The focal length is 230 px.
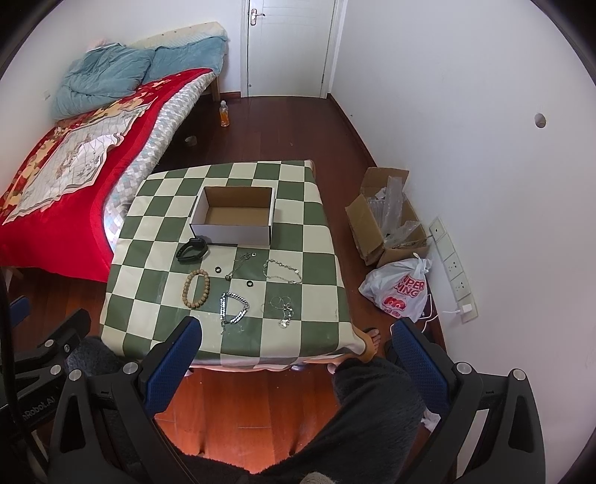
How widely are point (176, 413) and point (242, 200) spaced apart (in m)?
0.810

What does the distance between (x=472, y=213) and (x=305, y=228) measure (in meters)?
0.618

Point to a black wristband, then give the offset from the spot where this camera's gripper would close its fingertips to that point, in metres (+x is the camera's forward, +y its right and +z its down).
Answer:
[193, 250], offset (0.378, -0.246, -0.042)

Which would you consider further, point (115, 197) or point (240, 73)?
point (240, 73)

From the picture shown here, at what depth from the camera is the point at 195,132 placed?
62.28 inches

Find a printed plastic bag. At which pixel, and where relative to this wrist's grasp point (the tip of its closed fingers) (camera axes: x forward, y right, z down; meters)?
(402, 289), offset (0.670, 0.403, 0.101)

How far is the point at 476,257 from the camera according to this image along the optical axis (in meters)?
0.632

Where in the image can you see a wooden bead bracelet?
(196, 289)

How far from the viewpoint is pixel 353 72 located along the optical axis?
4.693ft

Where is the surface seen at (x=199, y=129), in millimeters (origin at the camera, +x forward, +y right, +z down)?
(1606, -817, -1039)

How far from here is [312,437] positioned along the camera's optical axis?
640 mm

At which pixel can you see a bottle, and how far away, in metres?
[224, 114], 1.555 metres

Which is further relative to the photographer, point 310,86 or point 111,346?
point 310,86

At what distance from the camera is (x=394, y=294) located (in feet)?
2.720

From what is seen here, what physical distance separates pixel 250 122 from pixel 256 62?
81.4 cm

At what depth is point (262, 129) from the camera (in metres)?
1.639

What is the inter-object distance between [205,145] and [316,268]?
4.820 feet

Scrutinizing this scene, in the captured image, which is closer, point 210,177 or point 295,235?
point 295,235

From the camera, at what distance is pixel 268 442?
0.616 metres

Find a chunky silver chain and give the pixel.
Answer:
(234,308)

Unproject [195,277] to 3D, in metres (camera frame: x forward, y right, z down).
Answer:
(0.472, -0.222, 0.054)

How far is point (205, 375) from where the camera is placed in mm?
726

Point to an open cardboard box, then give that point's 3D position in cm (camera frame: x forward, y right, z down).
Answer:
(233,233), at (48.9, -13.7, -4.3)
